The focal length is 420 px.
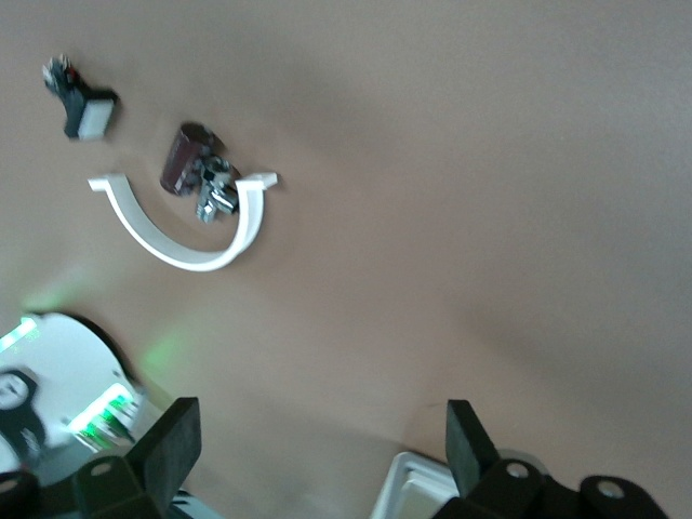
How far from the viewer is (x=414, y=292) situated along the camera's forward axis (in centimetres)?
36.3

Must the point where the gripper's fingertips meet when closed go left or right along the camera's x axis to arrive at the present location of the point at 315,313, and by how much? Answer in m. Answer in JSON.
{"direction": "left", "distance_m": 0.023}

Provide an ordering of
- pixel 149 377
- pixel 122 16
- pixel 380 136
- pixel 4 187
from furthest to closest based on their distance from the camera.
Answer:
pixel 149 377 > pixel 4 187 > pixel 122 16 > pixel 380 136

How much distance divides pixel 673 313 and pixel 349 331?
25.9 centimetres

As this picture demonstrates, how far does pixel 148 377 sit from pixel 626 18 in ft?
2.035

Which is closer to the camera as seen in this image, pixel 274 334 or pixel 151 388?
pixel 274 334

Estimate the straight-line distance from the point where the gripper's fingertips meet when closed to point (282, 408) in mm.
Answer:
362

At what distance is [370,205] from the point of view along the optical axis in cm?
33.8

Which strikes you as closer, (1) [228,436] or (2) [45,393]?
(2) [45,393]

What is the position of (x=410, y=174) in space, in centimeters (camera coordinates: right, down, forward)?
(4.6, -6.7, 31.4)

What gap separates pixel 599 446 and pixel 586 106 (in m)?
0.298

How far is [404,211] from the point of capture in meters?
0.330

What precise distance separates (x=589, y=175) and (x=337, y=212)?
0.185 meters

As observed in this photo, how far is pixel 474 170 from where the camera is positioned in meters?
0.297

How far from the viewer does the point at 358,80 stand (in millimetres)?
295

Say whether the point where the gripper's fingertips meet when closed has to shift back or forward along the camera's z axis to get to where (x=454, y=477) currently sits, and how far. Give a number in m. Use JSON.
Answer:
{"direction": "back", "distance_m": 0.027}

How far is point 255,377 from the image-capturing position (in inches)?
19.36

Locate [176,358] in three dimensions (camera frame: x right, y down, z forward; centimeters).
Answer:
(-21.8, 11.9, 52.6)

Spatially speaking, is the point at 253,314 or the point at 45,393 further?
the point at 45,393

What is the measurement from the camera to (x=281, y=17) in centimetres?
29.2

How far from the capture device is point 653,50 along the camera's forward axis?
0.767ft

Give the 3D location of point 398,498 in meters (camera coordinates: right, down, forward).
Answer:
(0.049, 0.234, 0.415)

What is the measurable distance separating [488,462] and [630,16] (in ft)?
0.830

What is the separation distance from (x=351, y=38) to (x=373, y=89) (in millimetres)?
36

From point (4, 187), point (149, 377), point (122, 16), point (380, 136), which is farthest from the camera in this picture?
point (149, 377)

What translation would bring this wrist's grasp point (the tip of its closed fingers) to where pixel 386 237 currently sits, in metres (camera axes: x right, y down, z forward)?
(0.041, -0.084, 0.182)

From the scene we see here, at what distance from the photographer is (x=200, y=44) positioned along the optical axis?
12.66 inches
